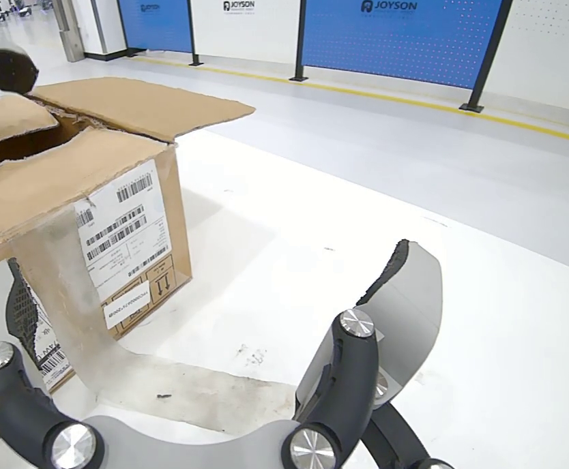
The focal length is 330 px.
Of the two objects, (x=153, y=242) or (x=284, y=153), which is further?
(x=284, y=153)

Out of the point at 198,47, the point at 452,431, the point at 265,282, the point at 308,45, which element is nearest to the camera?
the point at 452,431

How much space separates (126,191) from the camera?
224 millimetres

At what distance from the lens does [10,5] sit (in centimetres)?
361.6

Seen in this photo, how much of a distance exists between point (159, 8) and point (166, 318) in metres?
4.20

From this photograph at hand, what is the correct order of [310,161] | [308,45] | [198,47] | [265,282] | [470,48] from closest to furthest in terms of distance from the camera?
1. [265,282]
2. [310,161]
3. [470,48]
4. [308,45]
5. [198,47]

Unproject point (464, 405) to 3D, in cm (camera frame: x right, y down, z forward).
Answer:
(13.6, 13.2, 28.1)

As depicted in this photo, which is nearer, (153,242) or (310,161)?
(153,242)

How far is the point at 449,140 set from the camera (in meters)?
2.17

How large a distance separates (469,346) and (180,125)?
319mm

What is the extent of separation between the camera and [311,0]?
8.985 ft

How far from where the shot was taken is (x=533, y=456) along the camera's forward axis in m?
0.26

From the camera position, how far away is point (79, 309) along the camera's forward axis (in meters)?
0.22

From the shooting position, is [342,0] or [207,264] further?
[342,0]

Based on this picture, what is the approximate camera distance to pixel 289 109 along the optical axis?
99.14 inches

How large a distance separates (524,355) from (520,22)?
268.0 cm

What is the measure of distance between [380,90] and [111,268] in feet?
9.89

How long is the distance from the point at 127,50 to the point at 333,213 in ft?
15.40

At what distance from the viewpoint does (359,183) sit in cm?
175.7

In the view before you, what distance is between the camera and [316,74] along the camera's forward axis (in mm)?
3141

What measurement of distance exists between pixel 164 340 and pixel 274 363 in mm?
101

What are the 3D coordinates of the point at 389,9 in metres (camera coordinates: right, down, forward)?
(0.766, -1.653, 2.536)

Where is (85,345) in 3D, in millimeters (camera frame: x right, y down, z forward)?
(-161, 92, 240)
